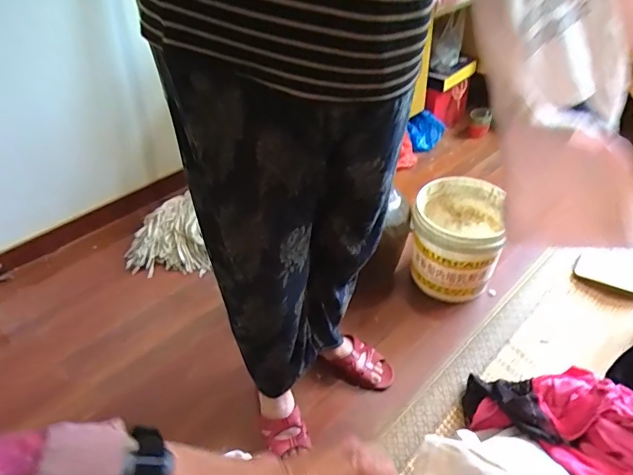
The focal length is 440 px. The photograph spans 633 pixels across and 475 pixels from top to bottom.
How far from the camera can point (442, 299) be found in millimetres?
1228

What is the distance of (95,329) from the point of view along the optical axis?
4.281 feet

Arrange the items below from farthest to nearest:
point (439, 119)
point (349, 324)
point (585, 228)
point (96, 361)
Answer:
point (439, 119), point (96, 361), point (349, 324), point (585, 228)

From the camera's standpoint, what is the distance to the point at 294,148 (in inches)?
21.67

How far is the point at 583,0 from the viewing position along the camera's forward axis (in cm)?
45.6

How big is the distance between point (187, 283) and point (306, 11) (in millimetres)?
1008

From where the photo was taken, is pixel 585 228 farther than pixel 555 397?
No

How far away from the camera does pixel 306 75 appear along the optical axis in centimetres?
47.6

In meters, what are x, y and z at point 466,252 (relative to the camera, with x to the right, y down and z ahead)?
(0.376, 0.038, 1.095)

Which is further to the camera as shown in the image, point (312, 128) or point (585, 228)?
point (312, 128)

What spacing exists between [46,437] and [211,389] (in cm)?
91.5

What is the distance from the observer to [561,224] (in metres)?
0.381

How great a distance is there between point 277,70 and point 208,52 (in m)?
0.077

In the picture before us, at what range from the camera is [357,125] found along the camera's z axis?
0.545m

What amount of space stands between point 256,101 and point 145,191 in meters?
1.106

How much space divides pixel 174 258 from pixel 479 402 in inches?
41.31

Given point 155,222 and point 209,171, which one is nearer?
point 209,171

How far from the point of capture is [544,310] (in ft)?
2.278

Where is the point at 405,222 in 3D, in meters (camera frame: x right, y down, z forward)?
(0.231, -0.039, 1.130)

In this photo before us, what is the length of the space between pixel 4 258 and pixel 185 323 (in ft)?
2.101

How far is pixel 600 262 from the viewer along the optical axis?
0.745m

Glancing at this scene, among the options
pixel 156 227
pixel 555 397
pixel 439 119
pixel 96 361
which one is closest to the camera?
pixel 555 397

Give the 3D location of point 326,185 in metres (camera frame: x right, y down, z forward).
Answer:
(0.014, -0.075, 0.628)
